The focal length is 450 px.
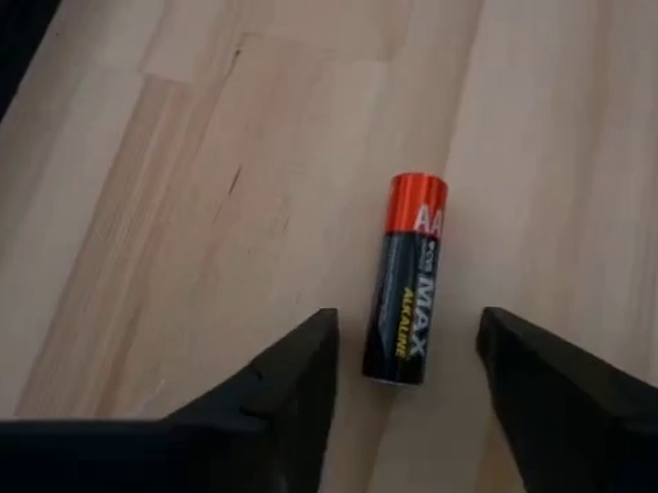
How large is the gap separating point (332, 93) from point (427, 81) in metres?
0.026

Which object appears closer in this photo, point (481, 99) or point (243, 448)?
point (243, 448)

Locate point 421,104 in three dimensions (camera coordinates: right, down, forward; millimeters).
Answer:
(25, -38, 116)

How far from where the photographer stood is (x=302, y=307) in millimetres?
109

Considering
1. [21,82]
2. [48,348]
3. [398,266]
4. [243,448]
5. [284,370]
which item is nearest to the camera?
[243,448]

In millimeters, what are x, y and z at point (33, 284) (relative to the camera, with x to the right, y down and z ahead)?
(-77, 10, 121)

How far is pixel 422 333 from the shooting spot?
93 mm

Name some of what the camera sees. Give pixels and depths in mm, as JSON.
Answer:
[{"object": "red-banded battery", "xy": [407, 278], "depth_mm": 94}]

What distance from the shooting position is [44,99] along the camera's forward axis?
134 mm

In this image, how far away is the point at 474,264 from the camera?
105 mm

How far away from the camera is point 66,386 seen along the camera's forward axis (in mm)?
114

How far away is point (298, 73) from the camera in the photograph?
12.4 centimetres

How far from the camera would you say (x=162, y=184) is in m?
0.122

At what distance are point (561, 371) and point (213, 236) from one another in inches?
3.38

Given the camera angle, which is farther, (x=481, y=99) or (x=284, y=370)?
(x=481, y=99)

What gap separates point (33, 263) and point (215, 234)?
0.050 m

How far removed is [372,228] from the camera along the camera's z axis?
111mm

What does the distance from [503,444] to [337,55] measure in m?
0.108
